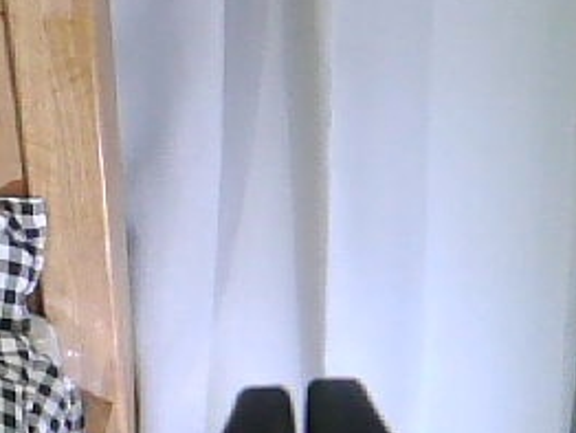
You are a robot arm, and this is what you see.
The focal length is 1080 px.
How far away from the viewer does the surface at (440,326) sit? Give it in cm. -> 97.0
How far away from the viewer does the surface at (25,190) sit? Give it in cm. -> 83.7
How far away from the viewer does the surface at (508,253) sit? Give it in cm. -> 93.8
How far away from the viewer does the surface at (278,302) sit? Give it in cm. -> 95.7
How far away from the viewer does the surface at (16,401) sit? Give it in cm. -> 73.1
